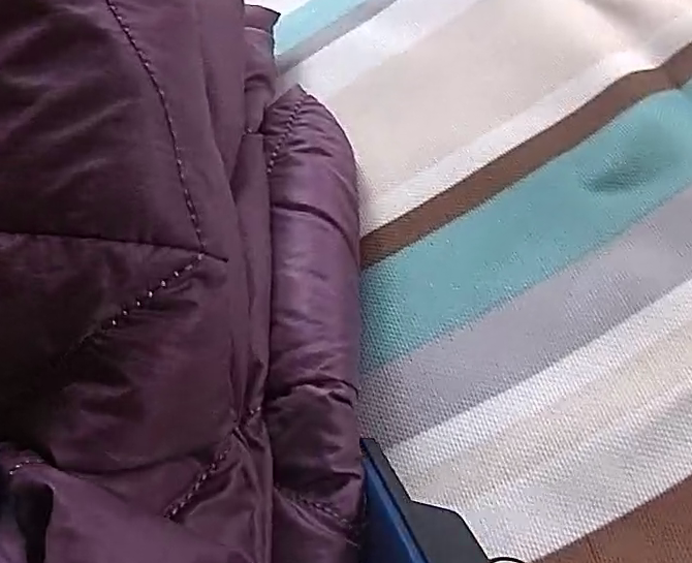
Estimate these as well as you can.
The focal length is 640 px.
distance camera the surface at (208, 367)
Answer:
9.9cm
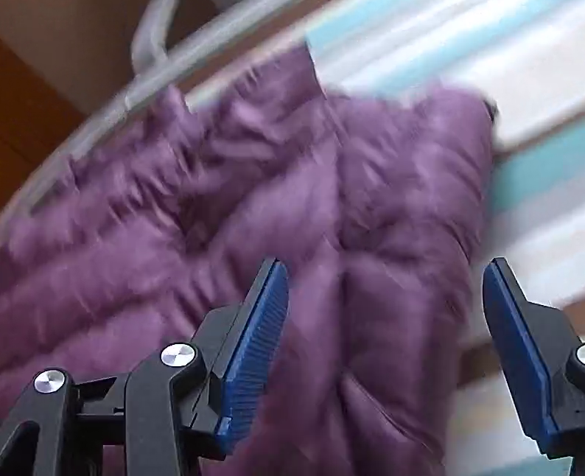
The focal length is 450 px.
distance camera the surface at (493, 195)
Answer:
18.6cm
